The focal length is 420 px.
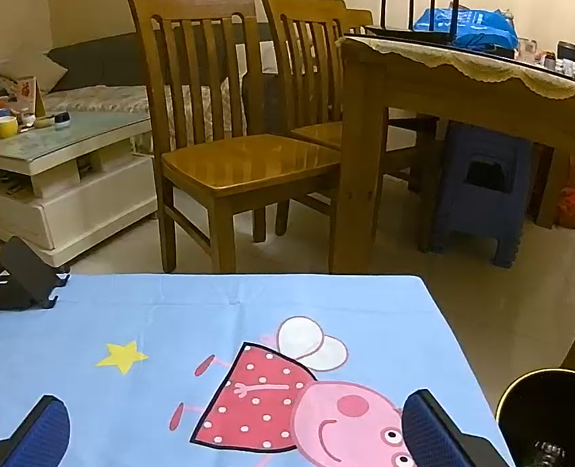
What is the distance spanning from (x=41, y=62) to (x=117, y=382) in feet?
11.503

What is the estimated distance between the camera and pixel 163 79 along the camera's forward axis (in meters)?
1.124

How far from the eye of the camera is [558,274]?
149.2cm

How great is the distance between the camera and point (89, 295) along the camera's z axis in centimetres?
47.7

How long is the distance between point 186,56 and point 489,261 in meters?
1.351

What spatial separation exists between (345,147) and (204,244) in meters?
0.416

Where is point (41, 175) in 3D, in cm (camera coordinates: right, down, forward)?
(-83.6, -22.0, 123.7)

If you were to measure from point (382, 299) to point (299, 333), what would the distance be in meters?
0.125

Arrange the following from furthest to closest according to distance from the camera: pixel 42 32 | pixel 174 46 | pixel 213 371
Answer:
pixel 42 32, pixel 174 46, pixel 213 371

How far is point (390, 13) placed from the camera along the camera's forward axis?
6.829ft

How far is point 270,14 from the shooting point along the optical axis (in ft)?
4.179

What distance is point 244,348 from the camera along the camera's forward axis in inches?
16.01

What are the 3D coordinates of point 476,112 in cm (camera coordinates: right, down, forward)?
(39.8, -25.9, 77.7)

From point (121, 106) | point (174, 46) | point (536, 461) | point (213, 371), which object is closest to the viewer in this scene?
point (213, 371)

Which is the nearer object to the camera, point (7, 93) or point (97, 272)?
point (97, 272)

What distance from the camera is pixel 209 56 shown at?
3.857 ft

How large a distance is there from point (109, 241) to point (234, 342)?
4.230 feet

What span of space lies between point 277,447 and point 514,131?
768 millimetres

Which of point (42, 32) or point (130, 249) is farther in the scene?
point (42, 32)

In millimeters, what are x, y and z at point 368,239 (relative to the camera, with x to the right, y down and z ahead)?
(205, 14, 1035)

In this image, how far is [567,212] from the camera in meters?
1.850

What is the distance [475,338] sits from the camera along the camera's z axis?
1140 mm

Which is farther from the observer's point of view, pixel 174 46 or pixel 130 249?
pixel 130 249
